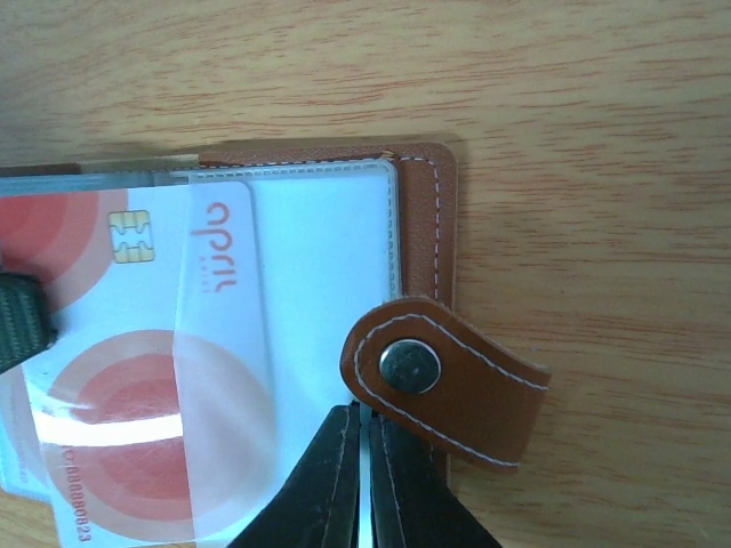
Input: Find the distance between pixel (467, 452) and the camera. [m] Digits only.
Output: 0.080
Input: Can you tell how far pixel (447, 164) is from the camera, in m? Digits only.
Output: 0.085
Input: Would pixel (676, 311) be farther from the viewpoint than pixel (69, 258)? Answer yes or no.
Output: No.
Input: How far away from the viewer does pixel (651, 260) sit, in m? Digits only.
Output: 0.077
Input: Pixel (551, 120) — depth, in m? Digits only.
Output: 0.079
